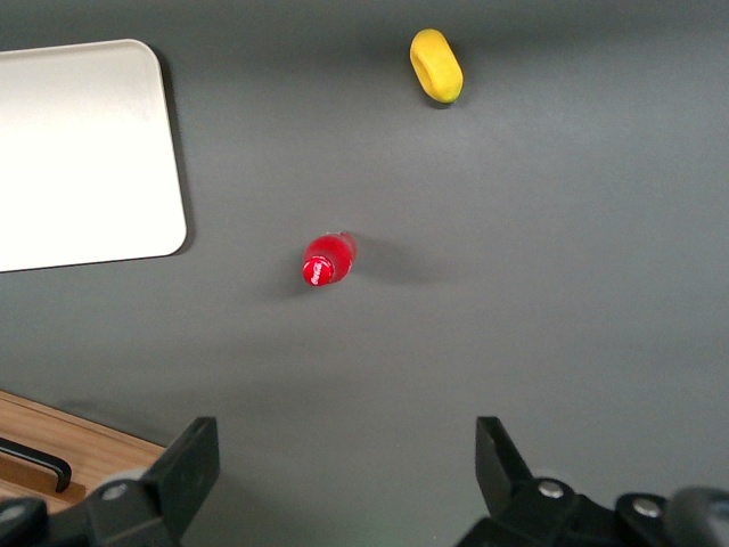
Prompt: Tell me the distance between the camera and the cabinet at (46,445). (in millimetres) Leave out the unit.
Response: 561

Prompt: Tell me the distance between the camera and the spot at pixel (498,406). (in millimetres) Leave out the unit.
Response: 632

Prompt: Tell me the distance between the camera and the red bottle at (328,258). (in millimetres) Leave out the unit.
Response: 435

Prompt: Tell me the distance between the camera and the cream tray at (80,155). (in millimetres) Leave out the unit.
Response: 573

